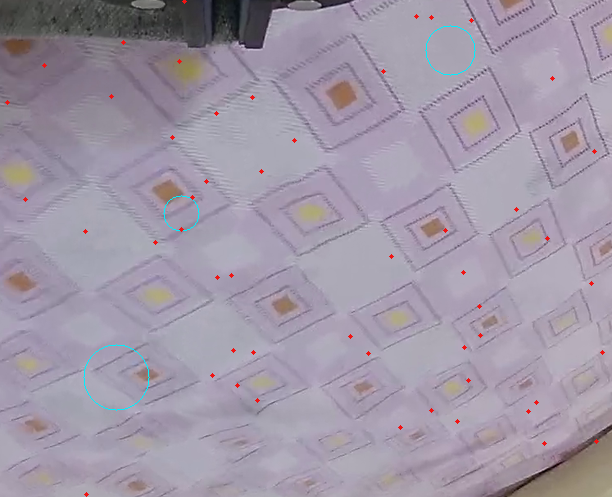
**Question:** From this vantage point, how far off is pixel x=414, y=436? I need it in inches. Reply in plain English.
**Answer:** Close to 15.5 inches.

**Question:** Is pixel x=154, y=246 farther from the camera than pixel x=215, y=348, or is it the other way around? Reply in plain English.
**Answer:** I'd go with pixel x=215, y=348.

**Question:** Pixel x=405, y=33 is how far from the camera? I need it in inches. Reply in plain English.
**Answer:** 8.7 inches, roughly.

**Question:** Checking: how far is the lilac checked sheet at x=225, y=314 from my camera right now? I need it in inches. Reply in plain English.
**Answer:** 11.4 inches from the camera.

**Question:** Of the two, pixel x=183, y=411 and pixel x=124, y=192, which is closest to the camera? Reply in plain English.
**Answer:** It's pixel x=124, y=192.

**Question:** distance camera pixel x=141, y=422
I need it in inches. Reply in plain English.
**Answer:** Looks like 12.9 inches.

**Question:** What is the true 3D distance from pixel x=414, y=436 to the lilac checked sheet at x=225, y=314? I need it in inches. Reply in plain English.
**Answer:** Roughly 7.1 inches in a straight line.

